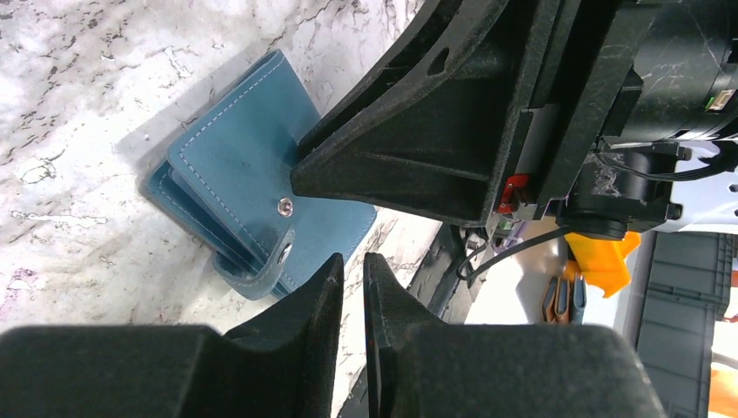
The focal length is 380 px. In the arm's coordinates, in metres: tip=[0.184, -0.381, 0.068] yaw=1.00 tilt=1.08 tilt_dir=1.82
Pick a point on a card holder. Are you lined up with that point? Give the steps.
Card holder: pixel (218, 186)
Spot straight below the gripper: (294, 246)
Error right in the picture ≈ -0.032 m
Error up in the picture ≈ 0.029 m
Picture right, in the arm's axes = (cos(yaw), sin(yaw)) = (cos(1.00), sin(1.00)) = (0.540, 0.841)
Picture up, in the arm's axes = (-sin(yaw), cos(yaw)) = (-0.841, 0.540)
Move = error right × picture right + error up × picture up = -0.032 × (0.540, 0.841) + 0.029 × (-0.841, 0.540) = (-0.042, -0.011) m
New position = tip + move = (0.184, -0.381) + (-0.042, -0.011) = (0.142, -0.392) m
Distance to move = √((-0.042)² + (-0.011)²) = 0.043 m
Lined up (within 0.02 m)? 0.043 ≥ 0.02, so no
